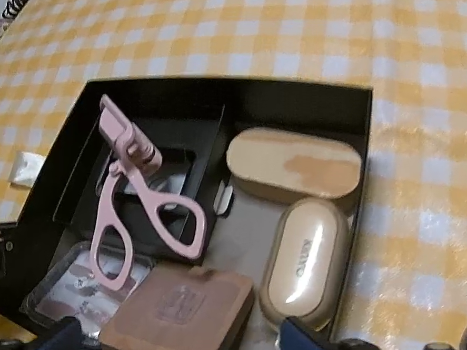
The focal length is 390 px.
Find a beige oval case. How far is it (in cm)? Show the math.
Pixel: (288, 167)
Opposite edges: (286, 203), (299, 133)
Size in the image = sqrt((299 - 286)^2 + (203 - 133)^2) = 71 px
True size: about 4.5 cm
Distance = focal length * true size / size in the image = 390 * 4.5 / 71 = 24.7 cm
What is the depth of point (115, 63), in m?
0.359
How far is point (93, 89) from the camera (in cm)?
27.0
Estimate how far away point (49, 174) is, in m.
0.255
